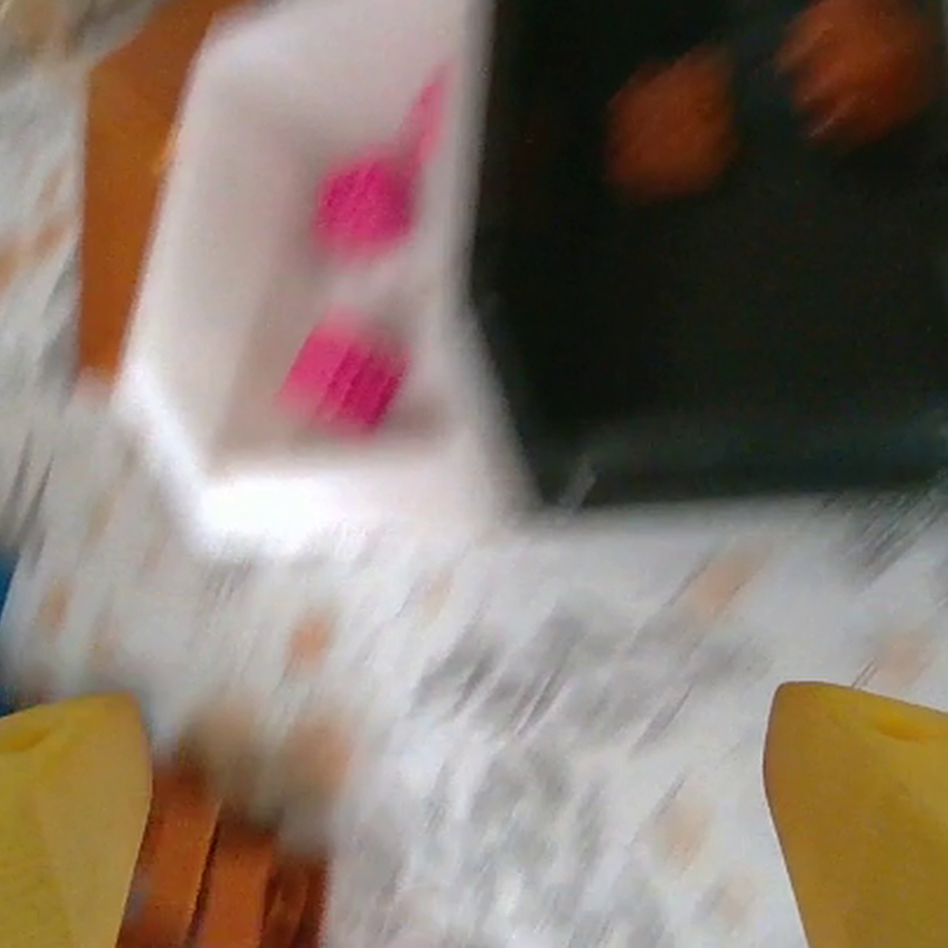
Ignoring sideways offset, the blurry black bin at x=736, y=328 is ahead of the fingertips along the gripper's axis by eighteen centimetres.
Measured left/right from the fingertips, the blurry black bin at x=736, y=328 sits nine centimetres right.
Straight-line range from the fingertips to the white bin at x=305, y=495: nineteen centimetres.
